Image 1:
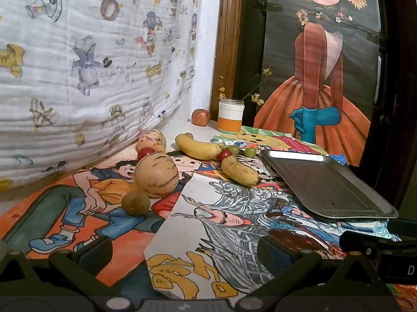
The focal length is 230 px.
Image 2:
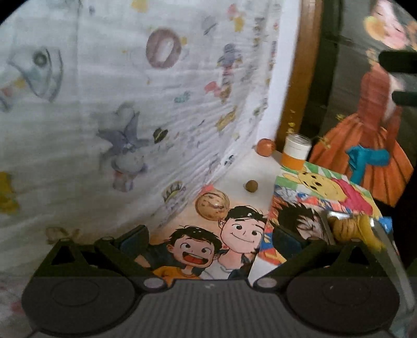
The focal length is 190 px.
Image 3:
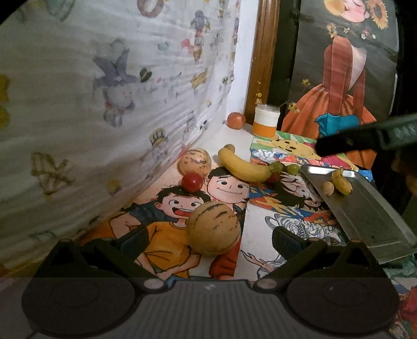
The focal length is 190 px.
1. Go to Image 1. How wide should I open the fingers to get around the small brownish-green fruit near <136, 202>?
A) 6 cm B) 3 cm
B) 3 cm
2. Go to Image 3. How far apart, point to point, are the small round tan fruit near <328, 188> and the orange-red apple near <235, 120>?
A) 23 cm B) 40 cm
B) 40 cm
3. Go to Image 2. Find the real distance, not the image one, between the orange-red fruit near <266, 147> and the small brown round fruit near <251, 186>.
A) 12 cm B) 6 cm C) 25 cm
C) 25 cm
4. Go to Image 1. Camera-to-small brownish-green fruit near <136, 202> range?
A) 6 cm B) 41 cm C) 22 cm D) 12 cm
C) 22 cm
